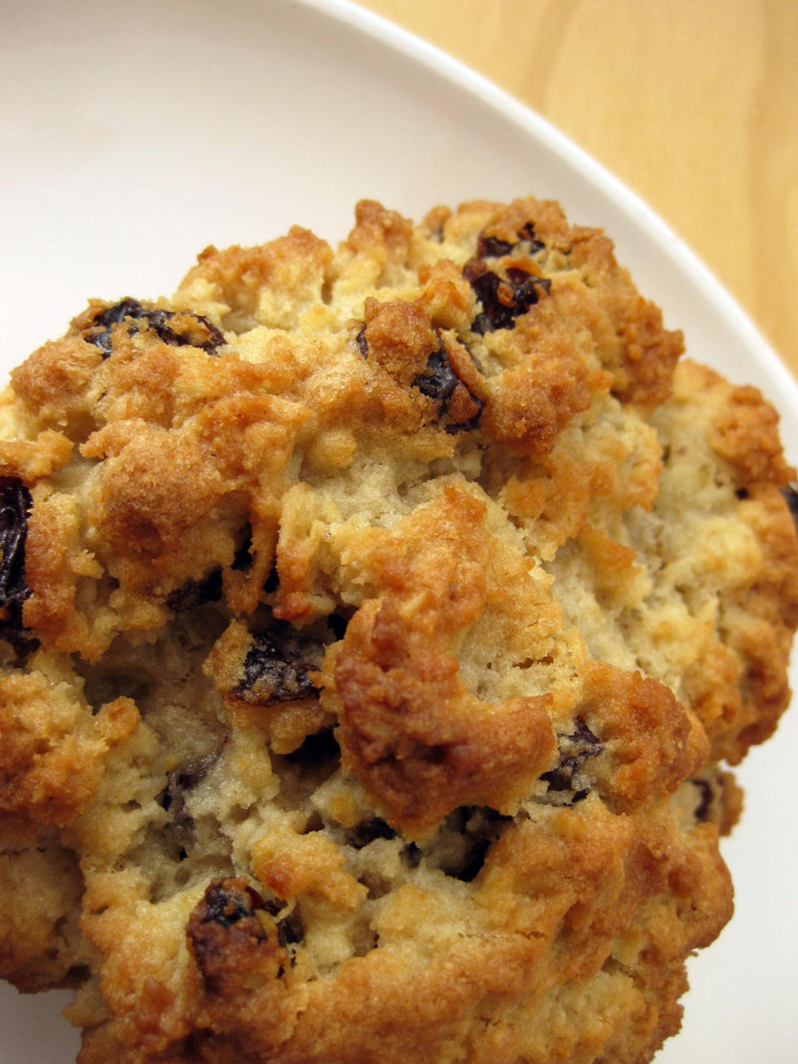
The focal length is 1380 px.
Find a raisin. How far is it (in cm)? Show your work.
Pixel: (156, 322)
Edge pixels: (91, 322), (223, 335)
Span in the image = sqrt((223 - 91)^2 + (335 - 322)^2) = 133 px
True span ≈ 1.3 cm
Distance = focal length * true span / span in the image = 1380 * 1.3 / 133 = 13.5 cm
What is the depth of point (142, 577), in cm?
12.8
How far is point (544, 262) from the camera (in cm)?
15.5
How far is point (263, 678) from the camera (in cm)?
12.8
